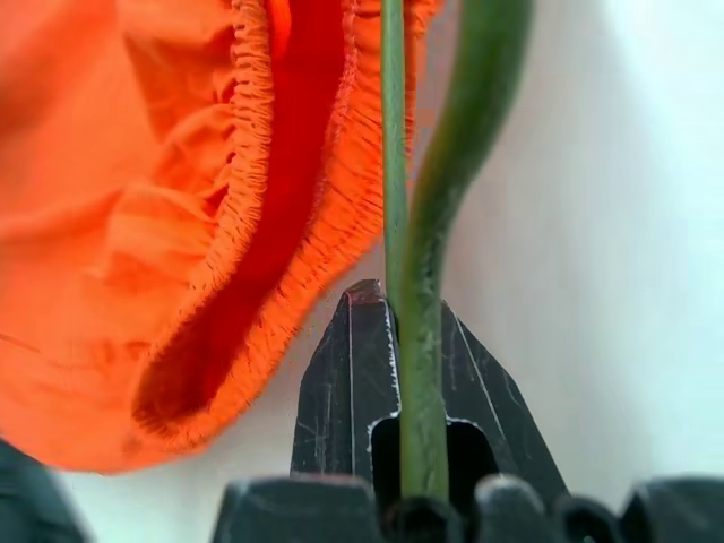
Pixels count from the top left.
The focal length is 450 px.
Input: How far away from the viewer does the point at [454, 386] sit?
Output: 0.063 metres
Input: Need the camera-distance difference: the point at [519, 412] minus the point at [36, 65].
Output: -0.114 metres
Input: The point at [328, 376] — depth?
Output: 0.065 metres
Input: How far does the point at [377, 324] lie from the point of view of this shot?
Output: 0.070 metres
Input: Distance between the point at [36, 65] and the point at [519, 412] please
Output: 0.214 metres
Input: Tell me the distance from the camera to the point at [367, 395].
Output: 0.061 metres
